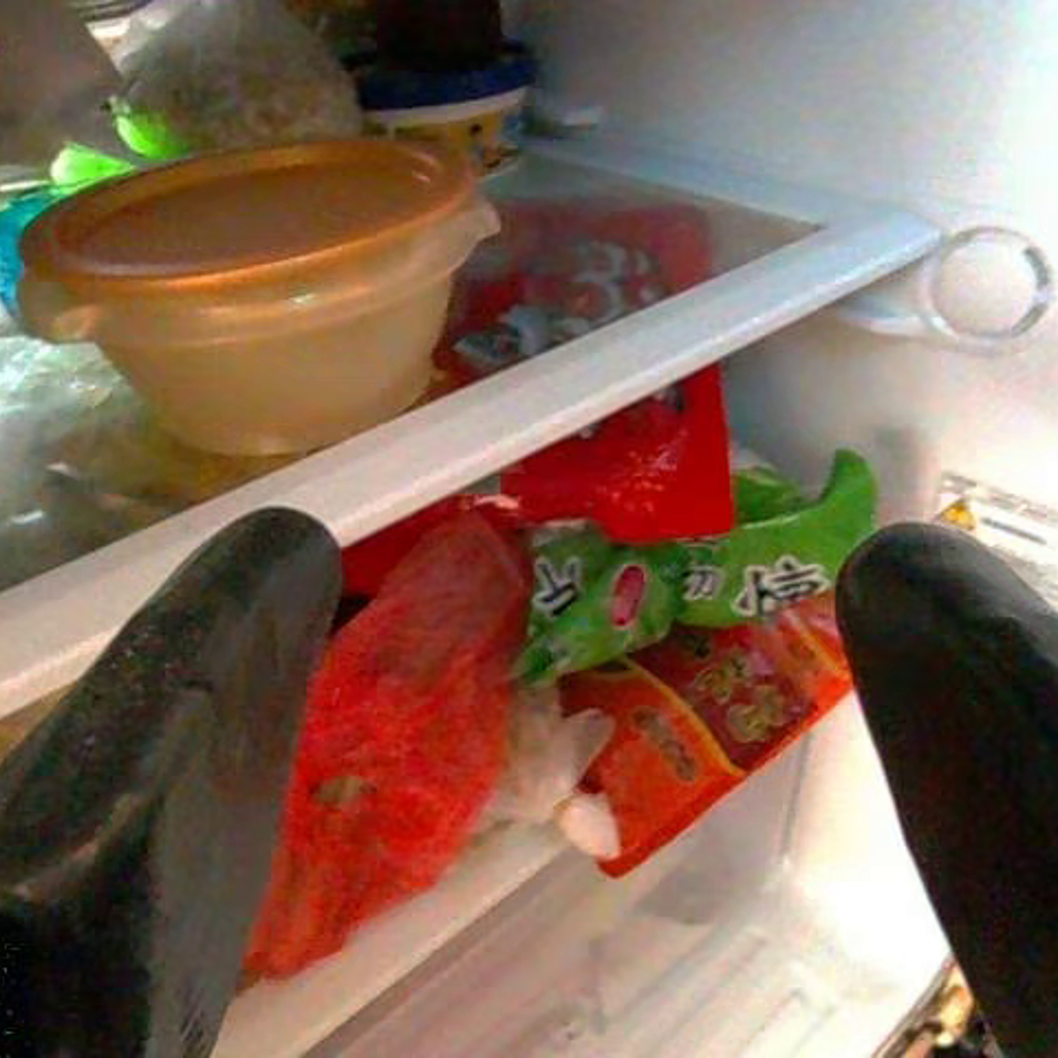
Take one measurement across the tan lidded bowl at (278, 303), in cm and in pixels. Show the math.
True span ≈ 11.1 cm
Edge pixels: (31, 332), (453, 283)
Span in the image = sqrt((453 - 31)^2 + (332 - 283)^2) = 425 px
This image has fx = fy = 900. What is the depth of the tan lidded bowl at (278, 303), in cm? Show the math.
Depth = focal length * true span / span in the image = 900 * 11.1 / 425 = 23.5 cm
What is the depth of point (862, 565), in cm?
9.5
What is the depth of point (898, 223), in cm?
35.5
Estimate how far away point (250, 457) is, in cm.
25.8
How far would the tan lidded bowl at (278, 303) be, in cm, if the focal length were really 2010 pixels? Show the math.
Depth = focal length * true span / span in the image = 2010 * 11.1 / 425 = 52.5 cm
